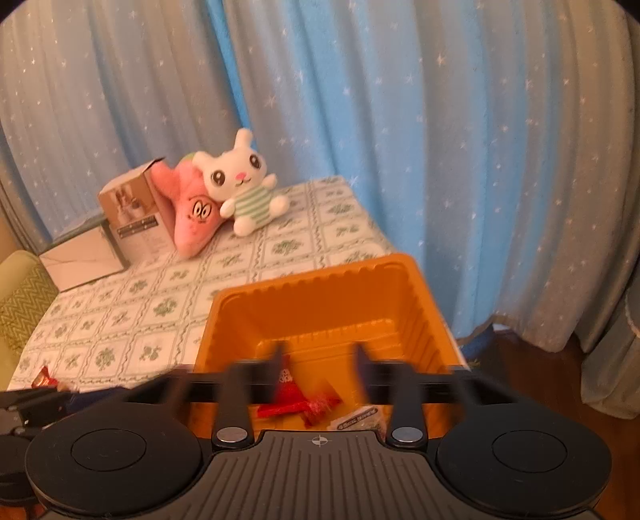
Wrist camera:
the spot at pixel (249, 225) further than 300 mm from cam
yes

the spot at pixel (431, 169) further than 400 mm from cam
yes

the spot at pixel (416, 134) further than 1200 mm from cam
no

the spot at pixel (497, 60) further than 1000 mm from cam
no

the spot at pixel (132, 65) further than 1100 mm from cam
no

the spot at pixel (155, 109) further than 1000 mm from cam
no

